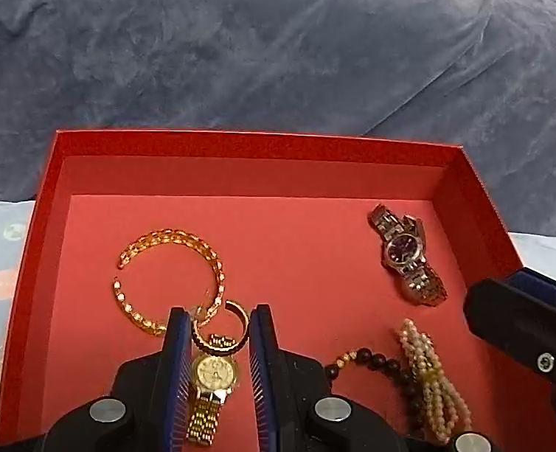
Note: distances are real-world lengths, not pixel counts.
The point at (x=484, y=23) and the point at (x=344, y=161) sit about 22.0 inches from each other.
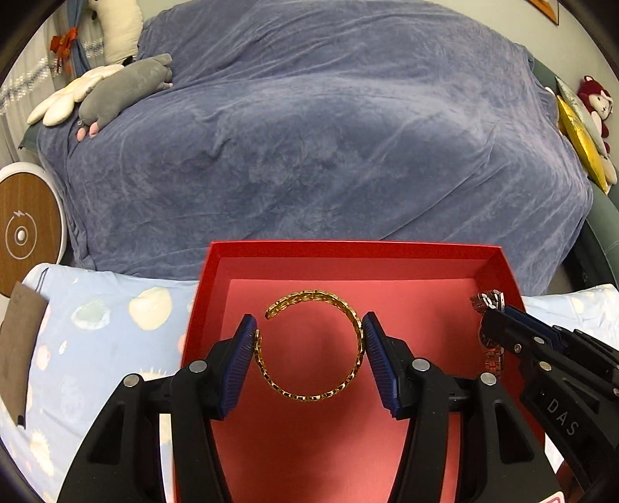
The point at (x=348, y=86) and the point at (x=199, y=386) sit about 27.7 inches from each other.
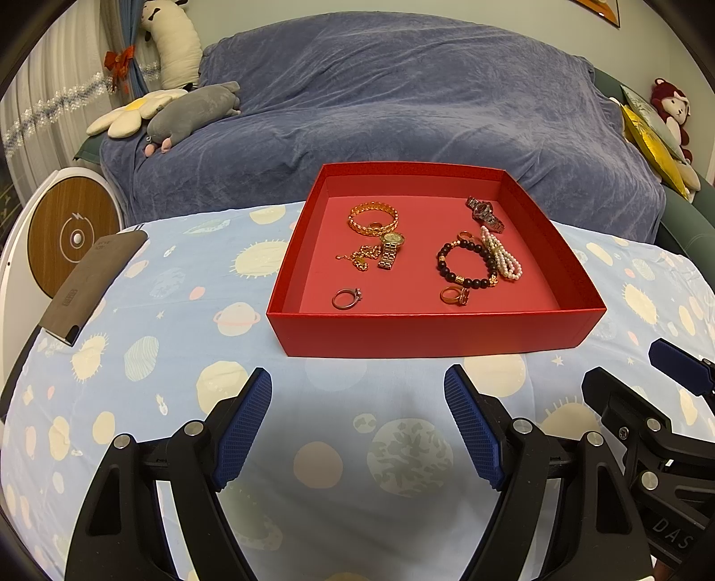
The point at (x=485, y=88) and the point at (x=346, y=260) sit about 41.7 inches from each other.
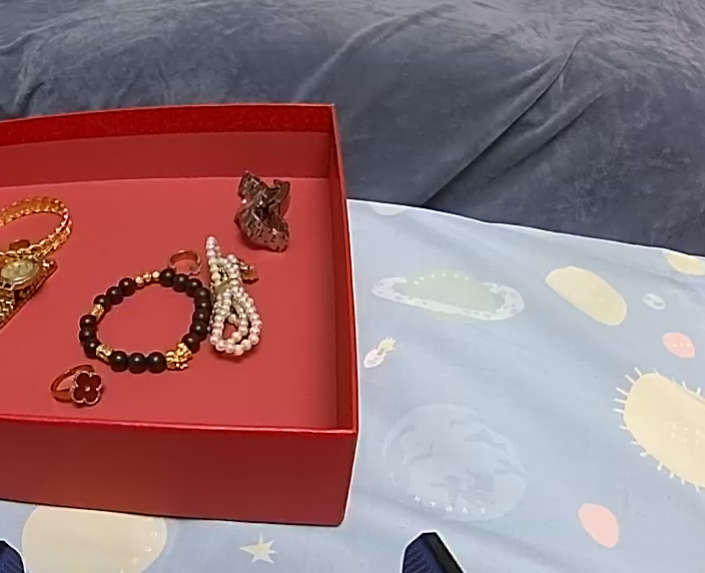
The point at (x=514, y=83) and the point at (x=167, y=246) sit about 22.1 inches from each other.
